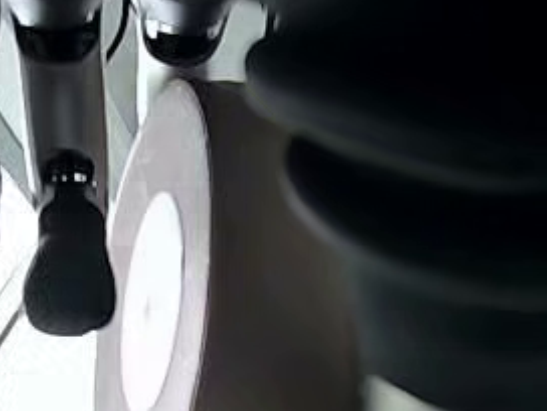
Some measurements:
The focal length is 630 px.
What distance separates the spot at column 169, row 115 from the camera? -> approximately 4.5 inches
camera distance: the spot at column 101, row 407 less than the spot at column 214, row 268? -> no
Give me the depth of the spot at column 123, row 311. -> approximately 5.1 inches
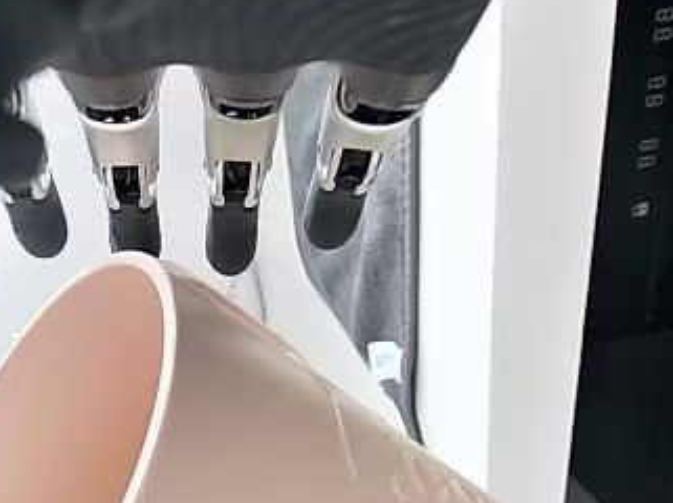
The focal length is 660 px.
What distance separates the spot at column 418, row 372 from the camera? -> approximately 15.0 inches
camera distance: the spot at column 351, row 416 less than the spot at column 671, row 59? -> yes
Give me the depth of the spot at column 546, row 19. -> approximately 10.8 inches
